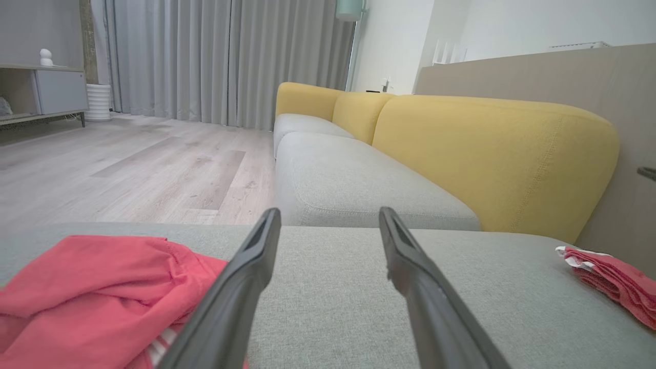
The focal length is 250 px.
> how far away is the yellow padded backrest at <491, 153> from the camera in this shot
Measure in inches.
About 30.0 inches
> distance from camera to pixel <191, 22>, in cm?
About 285.7 centimeters
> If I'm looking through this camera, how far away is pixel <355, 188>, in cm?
About 69.5 centimeters
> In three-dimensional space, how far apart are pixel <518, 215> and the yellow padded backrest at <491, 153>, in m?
About 0.203 meters
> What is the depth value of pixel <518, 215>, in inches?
About 27.0 inches
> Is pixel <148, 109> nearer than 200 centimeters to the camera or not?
No
